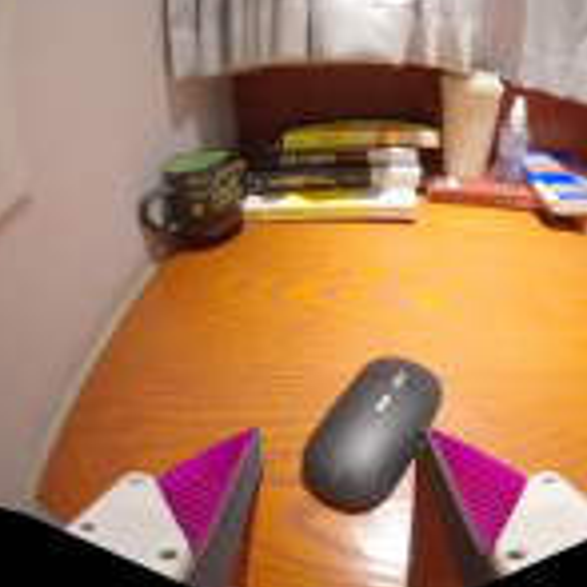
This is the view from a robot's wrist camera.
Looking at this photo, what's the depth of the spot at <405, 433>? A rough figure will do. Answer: 7 in
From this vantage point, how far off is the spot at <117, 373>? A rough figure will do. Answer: 11 in
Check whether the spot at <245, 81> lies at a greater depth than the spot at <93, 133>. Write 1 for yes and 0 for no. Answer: 1
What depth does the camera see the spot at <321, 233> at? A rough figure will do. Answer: 16 in
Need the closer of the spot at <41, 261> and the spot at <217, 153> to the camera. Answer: the spot at <41, 261>
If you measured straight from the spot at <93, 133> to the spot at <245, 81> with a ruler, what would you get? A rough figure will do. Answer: 14 in
